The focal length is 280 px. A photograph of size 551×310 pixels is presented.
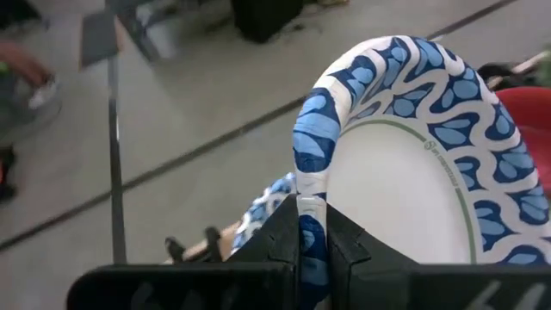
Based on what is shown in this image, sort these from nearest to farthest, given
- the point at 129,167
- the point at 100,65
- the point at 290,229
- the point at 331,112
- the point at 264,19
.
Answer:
1. the point at 290,229
2. the point at 331,112
3. the point at 129,167
4. the point at 264,19
5. the point at 100,65

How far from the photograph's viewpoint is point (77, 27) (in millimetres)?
3419

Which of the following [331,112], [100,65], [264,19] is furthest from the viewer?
[100,65]

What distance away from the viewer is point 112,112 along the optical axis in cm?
225.3

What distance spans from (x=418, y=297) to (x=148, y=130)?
221.7 cm

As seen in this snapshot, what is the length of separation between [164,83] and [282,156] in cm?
135.1

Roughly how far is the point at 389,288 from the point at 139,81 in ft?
9.139

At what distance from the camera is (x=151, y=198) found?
165.7 cm

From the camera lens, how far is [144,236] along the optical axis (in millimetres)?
1516

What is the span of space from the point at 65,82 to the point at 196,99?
1611 mm

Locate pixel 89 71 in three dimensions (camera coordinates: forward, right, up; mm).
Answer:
(2743, -1875, 866)

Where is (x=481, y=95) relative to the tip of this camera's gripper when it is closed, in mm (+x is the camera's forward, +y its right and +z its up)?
(47, 106, 55)

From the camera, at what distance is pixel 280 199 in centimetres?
29.6

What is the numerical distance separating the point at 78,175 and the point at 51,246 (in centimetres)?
49.9

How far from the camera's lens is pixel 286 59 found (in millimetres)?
2178

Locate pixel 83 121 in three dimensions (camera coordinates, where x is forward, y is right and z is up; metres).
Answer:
(2.256, -1.591, 0.297)

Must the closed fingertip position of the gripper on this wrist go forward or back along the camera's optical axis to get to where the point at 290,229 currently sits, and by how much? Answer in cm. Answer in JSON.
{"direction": "back", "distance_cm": 3.5}

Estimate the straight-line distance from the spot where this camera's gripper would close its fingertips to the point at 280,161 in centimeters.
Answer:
151.1

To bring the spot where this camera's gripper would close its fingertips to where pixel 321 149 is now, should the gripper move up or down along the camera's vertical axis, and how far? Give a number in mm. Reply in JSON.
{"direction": "up", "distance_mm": 22}

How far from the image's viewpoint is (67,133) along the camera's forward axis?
7.258ft

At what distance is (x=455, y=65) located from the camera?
15.1cm

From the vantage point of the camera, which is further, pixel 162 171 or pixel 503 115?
pixel 162 171

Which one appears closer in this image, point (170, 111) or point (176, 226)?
point (176, 226)

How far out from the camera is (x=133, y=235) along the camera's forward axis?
5.030ft

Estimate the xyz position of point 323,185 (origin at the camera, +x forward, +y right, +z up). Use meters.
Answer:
(0.094, 0.015, -0.009)

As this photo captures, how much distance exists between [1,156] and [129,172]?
43.77 inches
